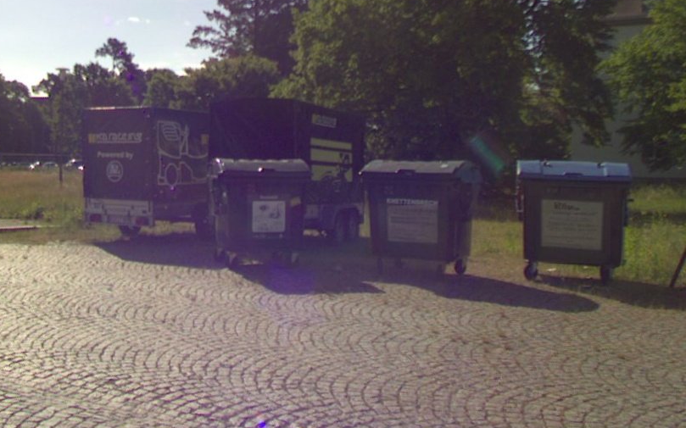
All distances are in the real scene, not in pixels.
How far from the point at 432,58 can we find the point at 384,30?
3424mm

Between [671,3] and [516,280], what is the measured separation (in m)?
47.7

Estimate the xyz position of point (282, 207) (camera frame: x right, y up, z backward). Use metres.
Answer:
(-0.81, 0.09, -11.37)

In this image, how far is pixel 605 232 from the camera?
11125 mm

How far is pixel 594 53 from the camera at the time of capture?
34341mm

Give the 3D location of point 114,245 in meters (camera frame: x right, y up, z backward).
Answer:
(-3.89, -0.56, -14.21)

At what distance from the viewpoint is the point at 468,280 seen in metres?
11.1

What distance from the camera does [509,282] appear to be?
1088 centimetres

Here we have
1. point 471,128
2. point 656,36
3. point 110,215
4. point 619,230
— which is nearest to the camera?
point 619,230

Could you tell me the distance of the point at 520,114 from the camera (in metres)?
37.6

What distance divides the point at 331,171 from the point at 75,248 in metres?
4.56

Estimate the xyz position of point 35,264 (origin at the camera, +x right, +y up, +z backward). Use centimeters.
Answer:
(-420, -72, -1121)

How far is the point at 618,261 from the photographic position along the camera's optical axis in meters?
11.2

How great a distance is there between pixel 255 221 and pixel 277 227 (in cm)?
31

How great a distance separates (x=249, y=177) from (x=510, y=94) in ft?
80.2

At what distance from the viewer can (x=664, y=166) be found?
53981mm

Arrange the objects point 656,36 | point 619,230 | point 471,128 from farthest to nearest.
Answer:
point 656,36, point 471,128, point 619,230

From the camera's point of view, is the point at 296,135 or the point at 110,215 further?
the point at 110,215

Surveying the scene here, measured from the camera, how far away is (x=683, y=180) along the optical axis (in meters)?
64.8

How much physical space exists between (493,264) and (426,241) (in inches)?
80.0

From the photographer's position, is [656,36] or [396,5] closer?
[396,5]

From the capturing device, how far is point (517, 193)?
460 inches

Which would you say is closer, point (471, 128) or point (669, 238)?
point (669, 238)
